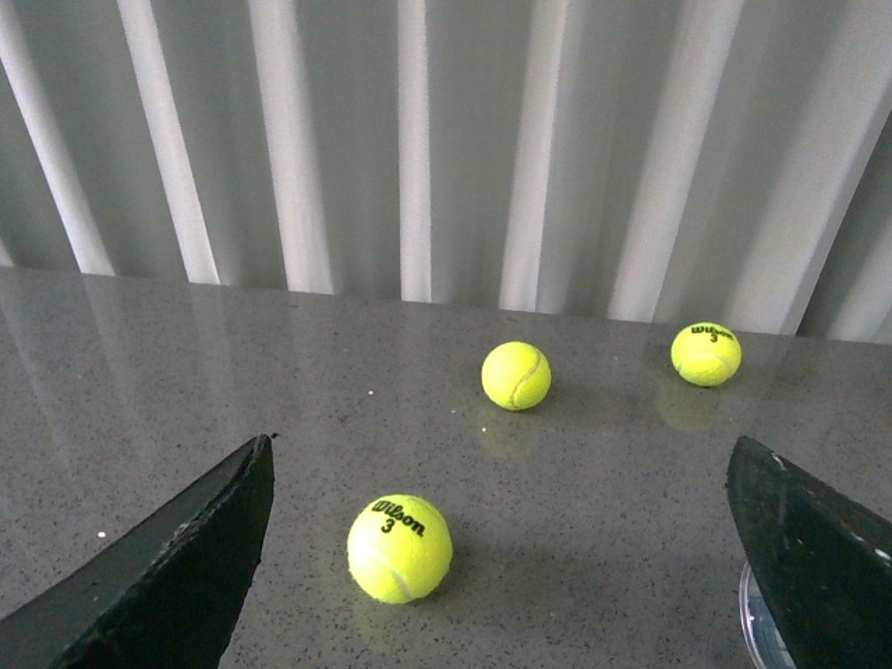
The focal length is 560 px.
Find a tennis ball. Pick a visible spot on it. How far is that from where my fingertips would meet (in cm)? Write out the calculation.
Where the fingertips would meet: pixel (494, 460), depth ≈ 10.2 cm
Tennis ball: pixel (397, 542), depth ≈ 34.1 cm
Forward = object depth − fingertip depth = 34.1 − 10.2 = 23.9 cm
Right of the fingertips ≈ -3.8 cm
Down from the fingertips ≈ 10.2 cm
Distance = √(forward² + right² + down²) = √(23.9² + (-3.8)² + 10.2²) = 26.3 cm
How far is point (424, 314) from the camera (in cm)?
71.5
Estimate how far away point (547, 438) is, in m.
0.52
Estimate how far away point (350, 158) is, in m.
0.67
